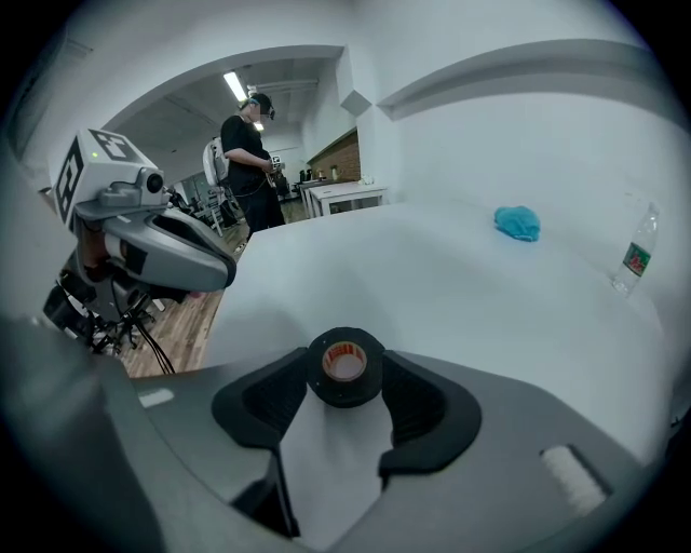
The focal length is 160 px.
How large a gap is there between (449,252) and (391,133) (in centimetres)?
138.1

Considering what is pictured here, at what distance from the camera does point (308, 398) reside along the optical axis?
0.123m

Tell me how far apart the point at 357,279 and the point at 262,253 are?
0.862 feet

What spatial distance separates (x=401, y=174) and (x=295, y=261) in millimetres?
1325

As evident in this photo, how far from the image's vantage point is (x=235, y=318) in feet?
0.688

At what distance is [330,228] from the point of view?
46.7 cm

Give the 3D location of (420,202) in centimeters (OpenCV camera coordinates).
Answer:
(33.0, -31.1, 66.0)

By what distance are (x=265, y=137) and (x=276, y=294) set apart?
633.6 cm

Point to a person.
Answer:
(249,163)

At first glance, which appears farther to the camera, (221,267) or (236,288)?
(236,288)

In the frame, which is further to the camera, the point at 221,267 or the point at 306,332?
the point at 306,332

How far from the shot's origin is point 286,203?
16.337 feet

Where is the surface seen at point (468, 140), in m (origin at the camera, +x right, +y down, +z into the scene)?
(0.646, -0.698, 0.607)

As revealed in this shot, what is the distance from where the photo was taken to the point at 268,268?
0.317 meters

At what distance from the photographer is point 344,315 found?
199 millimetres

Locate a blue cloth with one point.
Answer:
(518,224)

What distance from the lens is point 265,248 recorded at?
40.2 centimetres

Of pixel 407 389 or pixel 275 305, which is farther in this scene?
pixel 275 305

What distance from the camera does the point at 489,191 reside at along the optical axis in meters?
0.610

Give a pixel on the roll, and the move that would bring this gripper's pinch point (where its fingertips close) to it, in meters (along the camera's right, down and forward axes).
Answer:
(346,366), offset (0.007, 0.027, 0.022)
